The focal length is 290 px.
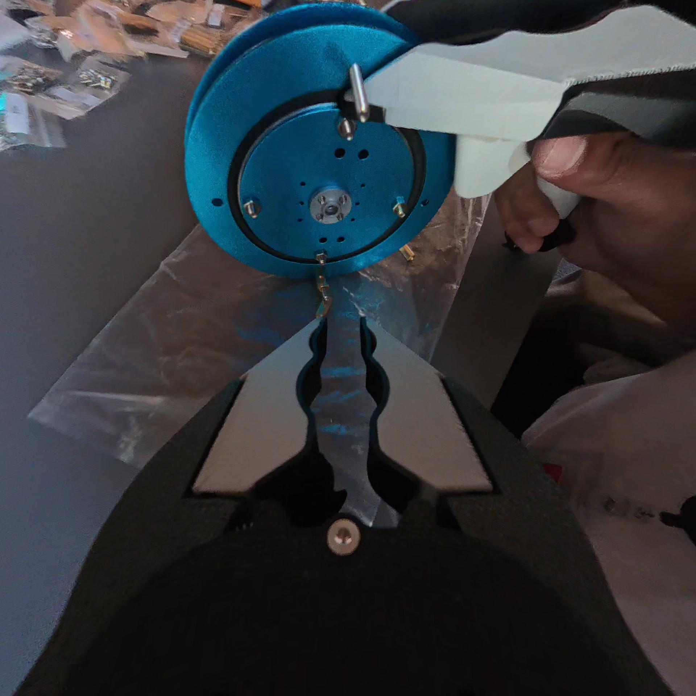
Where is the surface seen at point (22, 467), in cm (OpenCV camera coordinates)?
(-15.2, 5.6, 13.6)

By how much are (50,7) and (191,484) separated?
42.2 centimetres

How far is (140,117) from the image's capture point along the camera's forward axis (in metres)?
0.219

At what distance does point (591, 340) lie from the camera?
1.178 feet

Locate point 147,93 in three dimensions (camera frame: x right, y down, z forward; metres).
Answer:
(-0.157, -0.199, 0.228)

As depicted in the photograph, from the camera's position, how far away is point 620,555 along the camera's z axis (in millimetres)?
167

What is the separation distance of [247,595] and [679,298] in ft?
0.921

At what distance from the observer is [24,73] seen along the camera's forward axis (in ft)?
0.709

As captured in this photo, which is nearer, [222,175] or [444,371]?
[222,175]

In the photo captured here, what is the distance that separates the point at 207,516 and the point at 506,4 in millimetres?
170

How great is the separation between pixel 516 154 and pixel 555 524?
0.131 m

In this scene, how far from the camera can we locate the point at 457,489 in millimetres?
63

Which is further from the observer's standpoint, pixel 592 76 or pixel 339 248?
pixel 339 248

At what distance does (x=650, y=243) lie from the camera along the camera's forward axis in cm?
15.2

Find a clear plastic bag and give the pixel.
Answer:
(181, 357)

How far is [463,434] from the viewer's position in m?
0.076

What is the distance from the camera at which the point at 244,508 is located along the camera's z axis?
0.061 metres

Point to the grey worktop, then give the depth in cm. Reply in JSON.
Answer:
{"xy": [75, 233], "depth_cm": 18.1}

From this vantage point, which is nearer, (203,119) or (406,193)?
(203,119)
